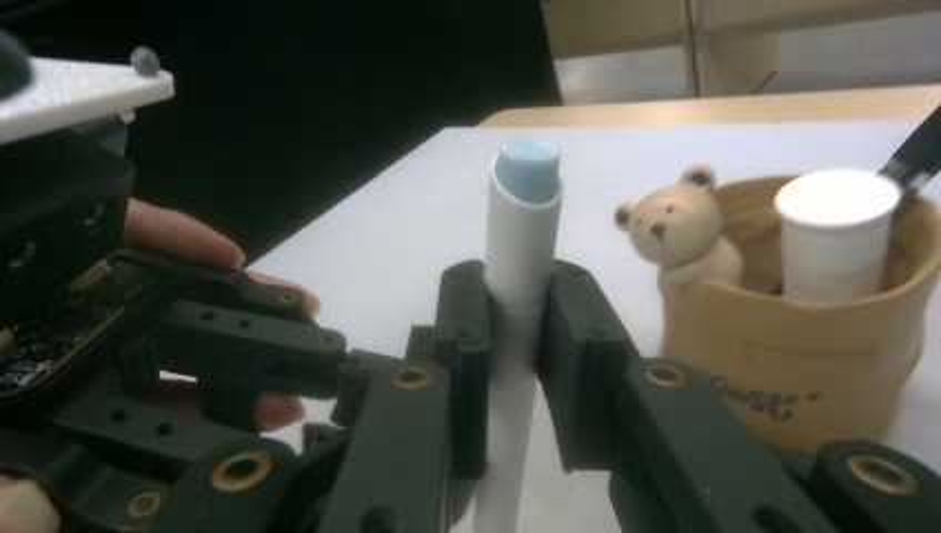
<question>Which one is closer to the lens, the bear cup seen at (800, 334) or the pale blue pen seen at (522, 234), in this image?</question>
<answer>The pale blue pen is closer.</answer>
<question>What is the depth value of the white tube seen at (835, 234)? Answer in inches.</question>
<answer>It's 4.9 in away.</answer>
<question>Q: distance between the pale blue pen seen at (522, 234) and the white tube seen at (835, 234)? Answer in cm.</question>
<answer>Approximately 9.4 cm.</answer>
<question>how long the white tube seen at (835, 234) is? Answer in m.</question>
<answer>around 0.036 m</answer>
